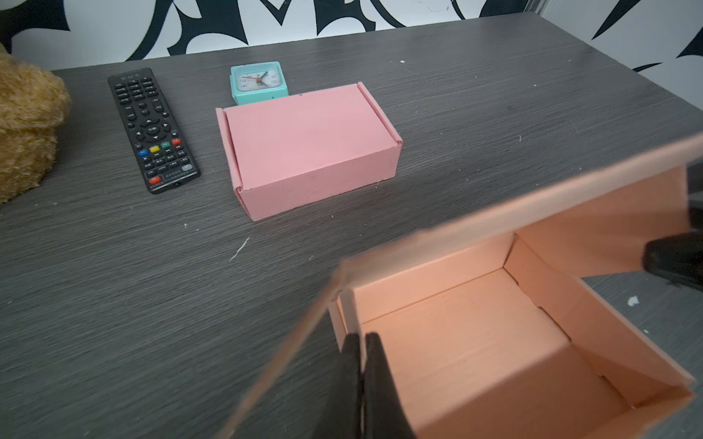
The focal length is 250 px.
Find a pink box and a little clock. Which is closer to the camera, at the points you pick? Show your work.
Pink box: at (311, 145), depth ≈ 22.4 cm
Little clock: at (257, 81), depth ≈ 29.5 cm
Comparison: 22.4 < 29.5
Answer: pink box
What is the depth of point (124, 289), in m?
0.187
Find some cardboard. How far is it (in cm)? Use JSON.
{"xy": [516, 357], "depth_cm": 18.2}
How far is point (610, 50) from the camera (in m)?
0.496
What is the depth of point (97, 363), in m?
0.163
